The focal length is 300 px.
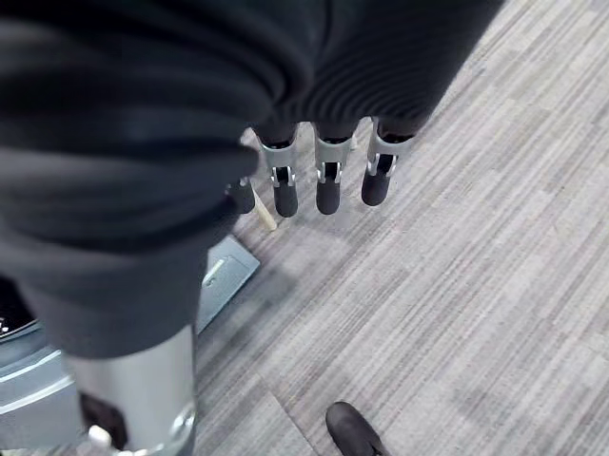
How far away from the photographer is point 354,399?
0.580m

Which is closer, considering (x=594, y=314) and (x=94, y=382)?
(x=94, y=382)

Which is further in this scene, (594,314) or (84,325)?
(594,314)

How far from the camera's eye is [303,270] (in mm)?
745

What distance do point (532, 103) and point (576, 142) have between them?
16.5 cm

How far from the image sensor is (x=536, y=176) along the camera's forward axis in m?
0.692

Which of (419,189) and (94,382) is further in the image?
(419,189)

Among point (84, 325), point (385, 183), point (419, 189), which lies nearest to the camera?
point (84, 325)

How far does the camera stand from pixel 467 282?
0.622 meters

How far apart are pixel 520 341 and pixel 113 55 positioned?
0.705 metres

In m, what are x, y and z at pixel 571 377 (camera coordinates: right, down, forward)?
(0.478, 0.230, 0.508)

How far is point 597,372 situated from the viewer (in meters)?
0.502

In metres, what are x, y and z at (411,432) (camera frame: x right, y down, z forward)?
(0.213, 0.335, 0.532)

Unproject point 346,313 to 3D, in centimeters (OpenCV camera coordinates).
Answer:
(12.4, 15.4, 66.0)

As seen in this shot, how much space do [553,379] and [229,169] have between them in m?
0.692

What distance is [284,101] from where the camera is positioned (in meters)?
0.074

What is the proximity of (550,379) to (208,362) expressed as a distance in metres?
0.666

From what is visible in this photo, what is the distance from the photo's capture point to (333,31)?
59mm

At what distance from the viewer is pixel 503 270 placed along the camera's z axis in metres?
0.615

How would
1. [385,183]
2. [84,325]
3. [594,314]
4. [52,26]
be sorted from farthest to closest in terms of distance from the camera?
[594,314] > [385,183] > [84,325] > [52,26]

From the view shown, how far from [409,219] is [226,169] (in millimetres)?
730

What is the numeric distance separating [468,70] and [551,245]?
0.616 meters

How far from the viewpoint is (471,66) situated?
0.926m
